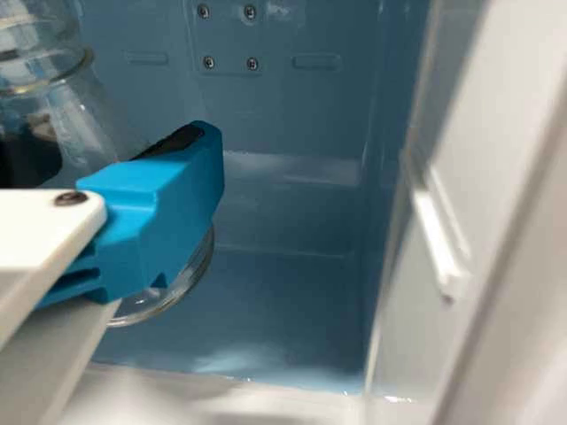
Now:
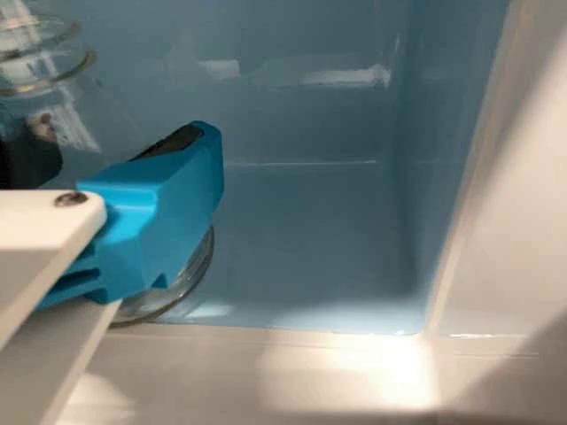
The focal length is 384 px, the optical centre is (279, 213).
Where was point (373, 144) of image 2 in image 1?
[342, 239]
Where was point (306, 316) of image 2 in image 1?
[277, 373]
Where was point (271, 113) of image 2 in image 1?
[266, 209]
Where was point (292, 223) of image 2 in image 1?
[274, 298]
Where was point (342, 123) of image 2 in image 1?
[319, 222]
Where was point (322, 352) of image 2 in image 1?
[285, 402]
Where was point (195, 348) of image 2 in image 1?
[191, 391]
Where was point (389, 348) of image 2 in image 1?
[334, 402]
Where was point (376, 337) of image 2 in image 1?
[325, 394]
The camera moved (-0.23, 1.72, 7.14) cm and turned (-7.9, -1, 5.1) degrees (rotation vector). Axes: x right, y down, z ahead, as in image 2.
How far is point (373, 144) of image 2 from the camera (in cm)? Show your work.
Same point in image 1: (342, 239)
Lens distortion: small
With the camera's turn undone = (342, 239) rotated by (7.9, 1, -5.1) degrees = (349, 180)
Shift in y = 180 − 144 = 36 px
Pixels from centre = 180 − 213 = -33 px
Depth = (focal length × move down − pixels from centre × move ahead) / shift = (384 × 1.72 − (-33) × 7.14) / 36 = (660.48 − (-235.62)) / 36 = 896.1 / 36 = 24.9 cm
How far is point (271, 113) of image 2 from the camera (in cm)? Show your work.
Same point in image 1: (266, 209)
Lens distortion: small
With the camera's turn undone = (266, 209) rotated by (7.9, 1, -5.1) degrees = (270, 157)
Shift in y = 157 − 113 = 44 px
Pixels from centre = 157 − 213 = -56 px
Depth = (focal length × move down − pixels from centre × move ahead) / shift = (384 × 1.72 − (-56) × 7.14) / 44 = (660.48 − (-399.84)) / 44 = 1060.32 / 44 = 24.1 cm
